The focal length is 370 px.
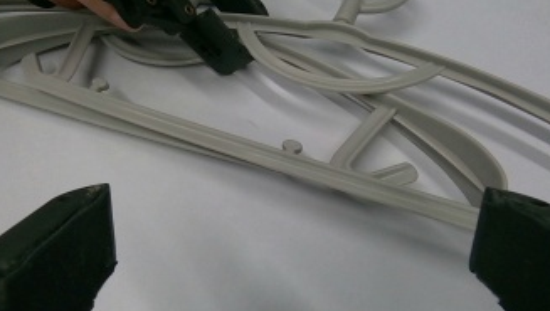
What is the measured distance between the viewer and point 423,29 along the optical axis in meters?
0.258

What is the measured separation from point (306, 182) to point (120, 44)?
0.512 ft

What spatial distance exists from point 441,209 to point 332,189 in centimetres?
5.0

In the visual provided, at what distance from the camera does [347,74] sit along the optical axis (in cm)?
21.6

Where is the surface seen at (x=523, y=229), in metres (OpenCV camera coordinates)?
(0.051, 0.015, 0.076)

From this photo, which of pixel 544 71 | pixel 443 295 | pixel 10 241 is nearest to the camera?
pixel 10 241

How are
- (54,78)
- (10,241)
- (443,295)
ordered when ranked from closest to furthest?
1. (10,241)
2. (443,295)
3. (54,78)

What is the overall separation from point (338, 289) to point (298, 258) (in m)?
0.022

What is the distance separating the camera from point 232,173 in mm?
190

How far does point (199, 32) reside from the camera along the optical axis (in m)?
0.200

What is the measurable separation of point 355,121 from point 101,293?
155 mm

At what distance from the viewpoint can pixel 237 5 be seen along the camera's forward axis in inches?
9.45

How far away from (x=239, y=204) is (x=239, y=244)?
21 mm

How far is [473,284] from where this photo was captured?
157mm

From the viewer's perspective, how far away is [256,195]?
182 mm

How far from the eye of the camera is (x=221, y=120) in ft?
0.690

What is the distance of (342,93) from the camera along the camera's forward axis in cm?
20.3

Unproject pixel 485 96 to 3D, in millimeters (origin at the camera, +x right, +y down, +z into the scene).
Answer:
(123, -34, 221)

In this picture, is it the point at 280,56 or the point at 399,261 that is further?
the point at 280,56

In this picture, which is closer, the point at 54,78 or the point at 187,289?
the point at 187,289

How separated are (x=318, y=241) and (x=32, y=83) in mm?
184

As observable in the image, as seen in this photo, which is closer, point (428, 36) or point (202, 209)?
point (202, 209)

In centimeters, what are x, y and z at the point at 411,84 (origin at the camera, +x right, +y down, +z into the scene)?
(7.2, -3.7, 20.0)
